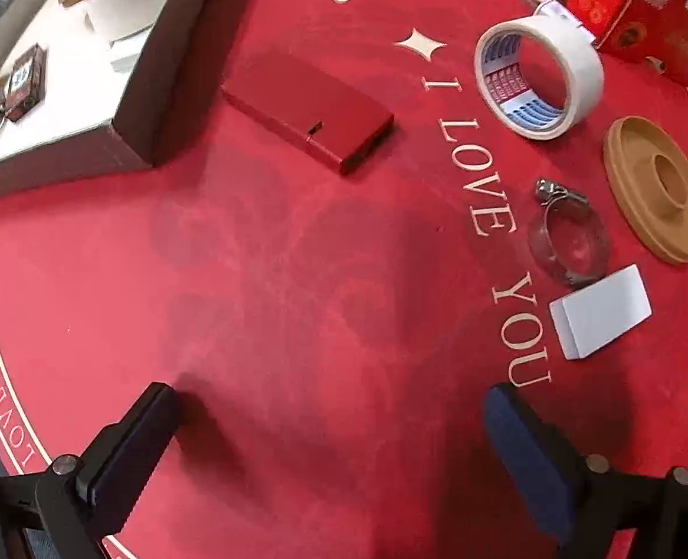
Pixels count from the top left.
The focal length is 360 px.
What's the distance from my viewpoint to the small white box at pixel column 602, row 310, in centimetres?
11.3 cm
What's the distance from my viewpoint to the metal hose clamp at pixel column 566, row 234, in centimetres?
13.1 cm
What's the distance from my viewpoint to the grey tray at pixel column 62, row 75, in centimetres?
14.2 cm
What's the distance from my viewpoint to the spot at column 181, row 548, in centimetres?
9.4 cm
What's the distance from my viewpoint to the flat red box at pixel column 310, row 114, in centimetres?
12.9 cm
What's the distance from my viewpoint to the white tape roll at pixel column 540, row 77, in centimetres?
15.8 cm
